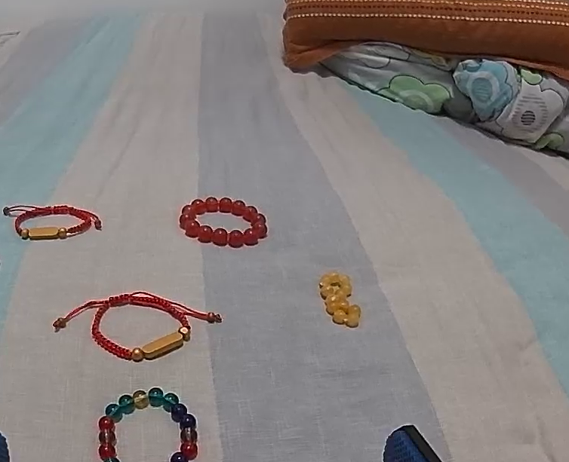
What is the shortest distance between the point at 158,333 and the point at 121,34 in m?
0.96

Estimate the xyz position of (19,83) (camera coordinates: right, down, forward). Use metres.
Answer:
(-0.490, -0.307, 0.763)

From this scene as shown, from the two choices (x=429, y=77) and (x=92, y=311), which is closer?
(x=92, y=311)

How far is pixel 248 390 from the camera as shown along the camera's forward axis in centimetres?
28.4

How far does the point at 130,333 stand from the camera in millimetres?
303

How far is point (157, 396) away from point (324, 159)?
405 mm

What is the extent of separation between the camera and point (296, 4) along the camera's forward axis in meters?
0.90

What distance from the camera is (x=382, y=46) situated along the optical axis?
0.88 meters

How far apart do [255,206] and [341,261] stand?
0.11m

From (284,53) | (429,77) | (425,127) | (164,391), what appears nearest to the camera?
(164,391)

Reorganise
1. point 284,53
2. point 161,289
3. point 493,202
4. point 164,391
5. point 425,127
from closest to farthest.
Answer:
point 164,391, point 161,289, point 493,202, point 425,127, point 284,53

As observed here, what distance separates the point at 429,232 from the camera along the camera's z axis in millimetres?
478

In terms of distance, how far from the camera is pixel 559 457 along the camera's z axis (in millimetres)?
272

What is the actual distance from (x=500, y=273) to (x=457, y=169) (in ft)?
0.83

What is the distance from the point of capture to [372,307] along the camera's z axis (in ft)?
1.21

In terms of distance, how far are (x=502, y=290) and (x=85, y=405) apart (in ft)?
1.24

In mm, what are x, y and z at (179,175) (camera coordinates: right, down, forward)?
(-114, -63, 500)

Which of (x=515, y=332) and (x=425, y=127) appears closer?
(x=515, y=332)

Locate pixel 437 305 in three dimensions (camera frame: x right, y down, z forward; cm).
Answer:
(13.3, 6.0, 38.3)

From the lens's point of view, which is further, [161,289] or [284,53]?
[284,53]

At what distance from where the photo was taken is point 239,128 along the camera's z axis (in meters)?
0.65

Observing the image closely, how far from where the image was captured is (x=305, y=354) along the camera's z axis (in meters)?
0.32

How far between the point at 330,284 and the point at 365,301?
32 mm
